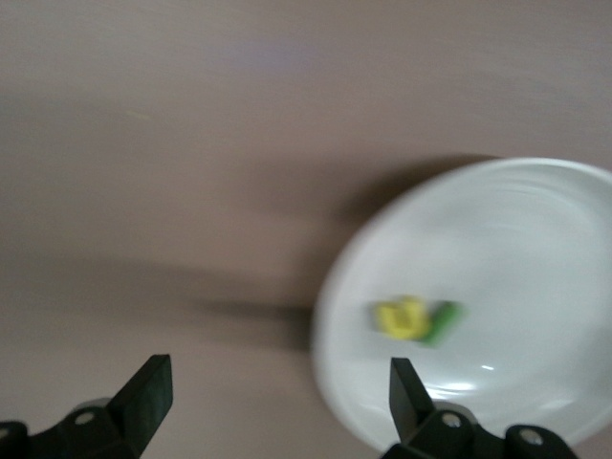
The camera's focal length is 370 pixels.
Left or right of the gripper: the beige plate @ x=535, y=239? Answer in JSON.
Answer: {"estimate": "right"}
By how much should the gripper move forward to bring its tips level with the beige plate @ x=535, y=239? (Unit: centimetres) Answer in JSON.
Answer: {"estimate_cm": 4.8}
